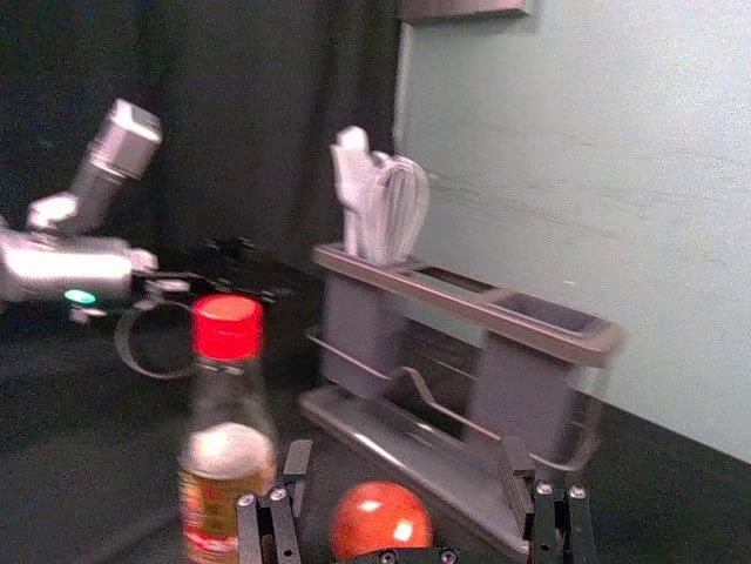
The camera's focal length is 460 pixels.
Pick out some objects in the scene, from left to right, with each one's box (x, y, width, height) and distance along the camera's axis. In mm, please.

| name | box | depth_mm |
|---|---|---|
| glass bottle | [180, 295, 97, 269] | 223 |
| gray utensil holder | [313, 246, 310, 225] | 282 |
| red tomato | [331, 482, 101, 78] | 288 |

